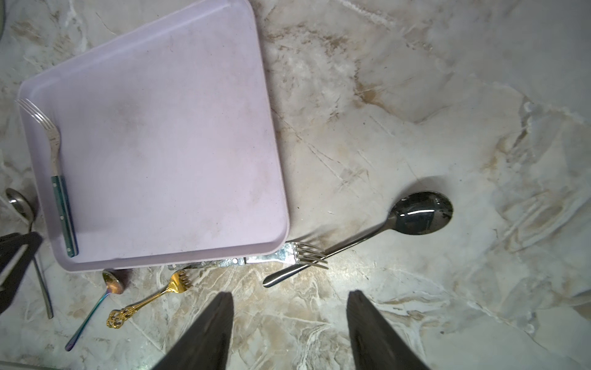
Operator: In image pixel coordinates, with x growing rightward, does the gold fork located at <179, 284> have a smaller x value than the silver fork located at <60, 193>?
Robot: no
Operator: A scanner reads this picture one horizontal line at a time, beginning with the top line. Which of the gold fork located at <179, 284> or the silver fork located at <60, 193> does it reach first?
Robot: the silver fork
Operator: Sliding a ruler held flat across the picture from its bottom edge upward, which of the silver fork located at <60, 193> or the gold fork located at <179, 284> does the ruler reach first?
Robot: the gold fork
Operator: In this photo, which way should my eyes move to go from the silver fork located at <60, 193> to the gold fork located at <179, 284>, left or right?
Robot: right
